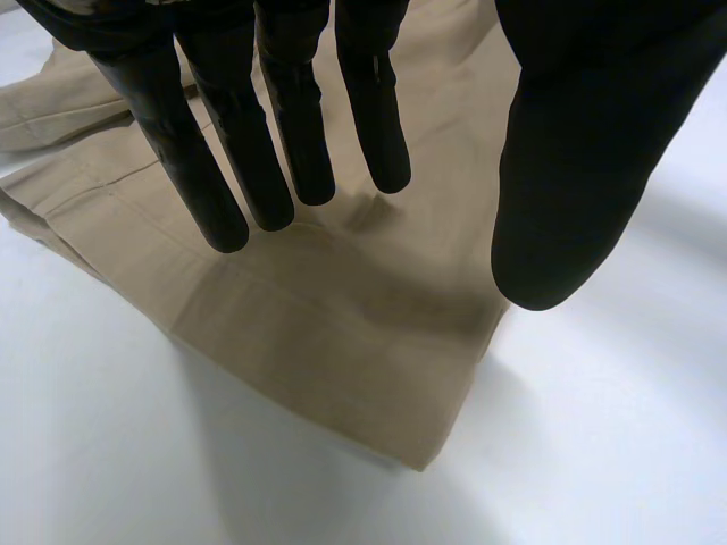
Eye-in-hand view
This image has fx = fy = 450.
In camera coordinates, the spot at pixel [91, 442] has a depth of 7.1 inches.
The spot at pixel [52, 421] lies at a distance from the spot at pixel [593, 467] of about 8.6 inches.
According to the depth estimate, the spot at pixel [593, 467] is 6.6 inches from the camera.
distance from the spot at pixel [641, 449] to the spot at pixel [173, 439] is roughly 7.3 inches
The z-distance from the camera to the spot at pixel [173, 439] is 7.1 inches.
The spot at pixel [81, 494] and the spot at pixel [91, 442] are 0.8 inches apart.
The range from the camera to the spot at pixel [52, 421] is 7.3 inches.
